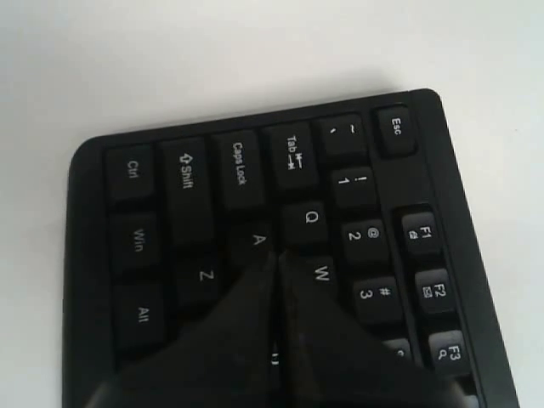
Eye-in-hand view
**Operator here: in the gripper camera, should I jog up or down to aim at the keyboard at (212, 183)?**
up

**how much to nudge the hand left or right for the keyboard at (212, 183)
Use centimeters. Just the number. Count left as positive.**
2.1

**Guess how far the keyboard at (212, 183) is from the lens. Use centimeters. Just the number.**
14.3

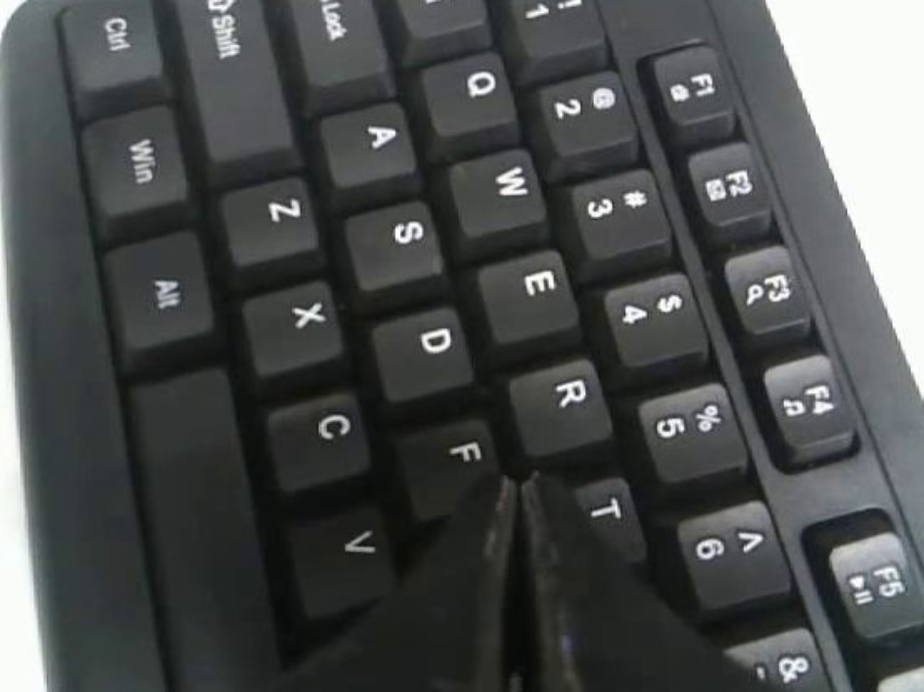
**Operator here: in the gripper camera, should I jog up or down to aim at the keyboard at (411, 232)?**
up

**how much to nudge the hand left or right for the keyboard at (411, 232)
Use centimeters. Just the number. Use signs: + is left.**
1.7

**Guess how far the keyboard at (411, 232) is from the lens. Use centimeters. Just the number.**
13.3

